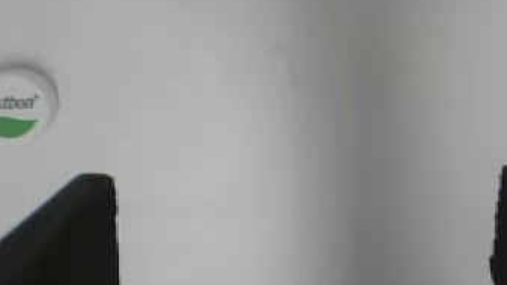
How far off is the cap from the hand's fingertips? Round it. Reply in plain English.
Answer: About 21 centimetres.
